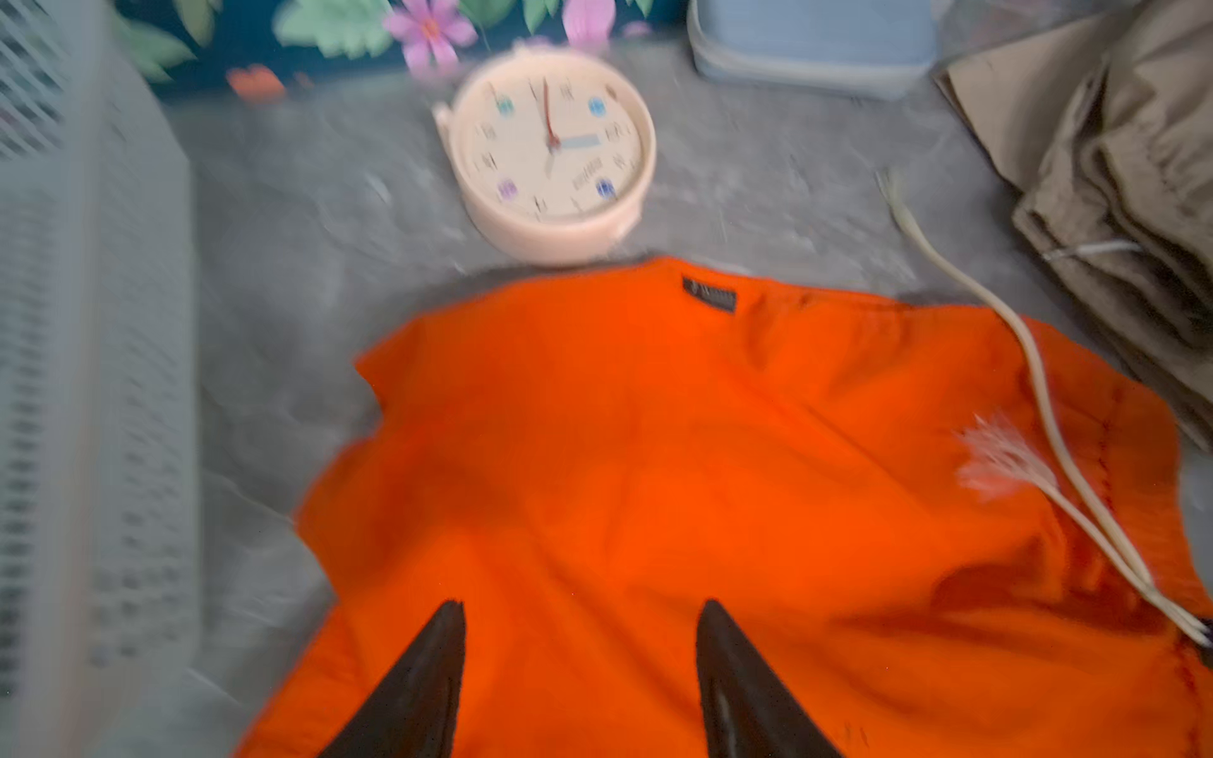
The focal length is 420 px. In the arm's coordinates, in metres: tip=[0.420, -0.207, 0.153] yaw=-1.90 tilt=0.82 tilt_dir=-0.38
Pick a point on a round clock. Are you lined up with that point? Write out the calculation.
Round clock: at (545, 127)
Going straight down, the gripper lands at: (565, 585)
Offset right in the picture ≈ -0.016 m
Offset up in the picture ≈ 0.247 m
Picture right, in the arm's axes = (cos(yaw), sin(yaw)) = (cos(-1.90), sin(-1.90)) = (-0.323, -0.946)
Picture up, in the arm's axes = (-sin(yaw), cos(yaw)) = (0.946, -0.323)
Move = offset right × picture right + offset up × picture up = -0.016 × (-0.323, -0.946) + 0.247 × (0.946, -0.323) = (0.239, -0.065) m
New position = tip + move = (0.420, -0.207) + (0.239, -0.065) = (0.659, -0.272) m
Length of the move = √(0.239² + (-0.065)²) = 0.248 m
Lined up (within 0.02 m)? 0.248 ≥ 0.02, so no
